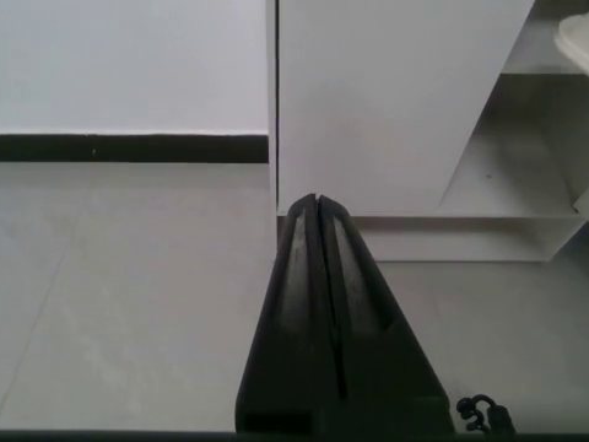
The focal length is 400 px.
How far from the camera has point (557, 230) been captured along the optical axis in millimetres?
597

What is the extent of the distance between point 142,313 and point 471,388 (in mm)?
456

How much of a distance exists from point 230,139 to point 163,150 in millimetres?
122

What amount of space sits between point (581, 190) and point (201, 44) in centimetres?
56.2

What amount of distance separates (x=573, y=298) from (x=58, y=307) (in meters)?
0.765

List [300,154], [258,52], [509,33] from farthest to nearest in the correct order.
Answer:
[258,52], [300,154], [509,33]

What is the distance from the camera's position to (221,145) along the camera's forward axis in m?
0.702

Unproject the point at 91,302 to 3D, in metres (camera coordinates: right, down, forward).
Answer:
(-0.295, 0.118, 0.561)

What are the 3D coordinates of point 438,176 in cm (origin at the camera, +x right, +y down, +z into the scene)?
(17.2, -5.4, 48.3)

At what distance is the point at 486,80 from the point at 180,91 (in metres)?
0.448

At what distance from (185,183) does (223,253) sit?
160 mm

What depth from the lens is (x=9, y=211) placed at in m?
0.648

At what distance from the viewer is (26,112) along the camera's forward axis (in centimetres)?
64.8

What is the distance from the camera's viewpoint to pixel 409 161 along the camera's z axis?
1.519 ft

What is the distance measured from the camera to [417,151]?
45.2cm

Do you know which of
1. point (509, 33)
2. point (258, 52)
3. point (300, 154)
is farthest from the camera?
point (258, 52)

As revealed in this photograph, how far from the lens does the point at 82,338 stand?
1.738ft

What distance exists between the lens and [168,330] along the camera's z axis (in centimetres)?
54.1

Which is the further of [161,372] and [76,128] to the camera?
[76,128]

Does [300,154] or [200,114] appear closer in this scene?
[300,154]

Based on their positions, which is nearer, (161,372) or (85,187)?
(161,372)

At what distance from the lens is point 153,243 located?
24.55 inches

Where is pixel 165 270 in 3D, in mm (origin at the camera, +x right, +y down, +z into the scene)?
(-199, 75, 597)
